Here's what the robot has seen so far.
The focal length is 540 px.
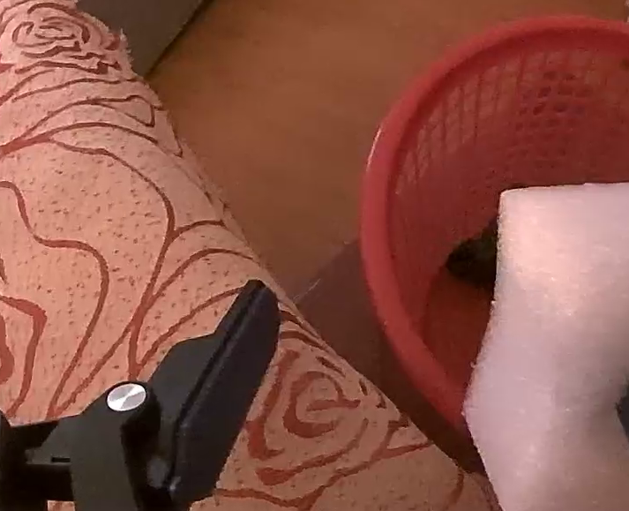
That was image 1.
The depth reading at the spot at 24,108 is 172 millimeters.
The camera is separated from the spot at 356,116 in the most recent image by 869 millimeters.
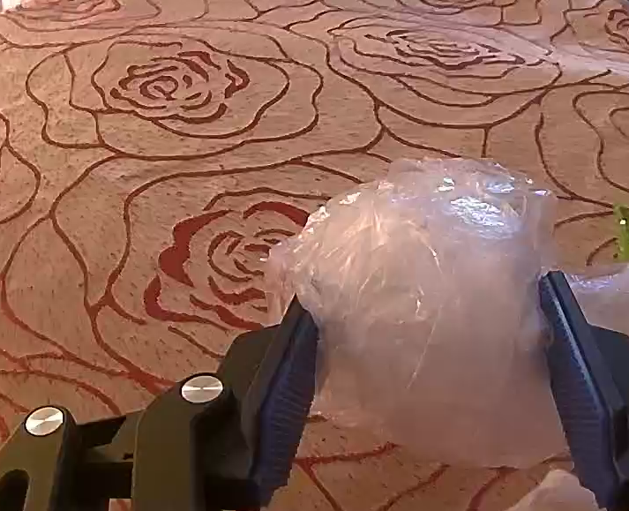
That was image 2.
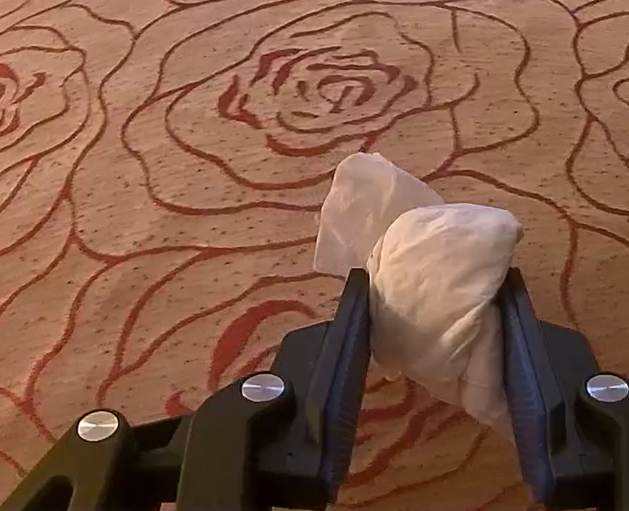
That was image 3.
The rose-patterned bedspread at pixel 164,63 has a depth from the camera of 188 millimeters.
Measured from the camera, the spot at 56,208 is 164 millimeters away.
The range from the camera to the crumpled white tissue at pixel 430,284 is 107 millimeters.
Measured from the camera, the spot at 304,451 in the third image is 73 millimeters away.
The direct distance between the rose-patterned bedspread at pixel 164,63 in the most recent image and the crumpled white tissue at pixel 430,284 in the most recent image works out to 136 millimeters.
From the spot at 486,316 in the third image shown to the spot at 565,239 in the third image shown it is 61 millimeters.
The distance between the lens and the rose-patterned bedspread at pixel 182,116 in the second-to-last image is 229 millimeters.
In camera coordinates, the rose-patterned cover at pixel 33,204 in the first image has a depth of 158 millimeters.
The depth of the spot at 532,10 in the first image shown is 905 millimeters.
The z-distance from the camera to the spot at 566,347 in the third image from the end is 86 millimeters.
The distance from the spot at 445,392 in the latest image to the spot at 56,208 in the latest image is 129 millimeters.
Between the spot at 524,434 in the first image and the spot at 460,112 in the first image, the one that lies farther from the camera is the spot at 460,112 in the first image.
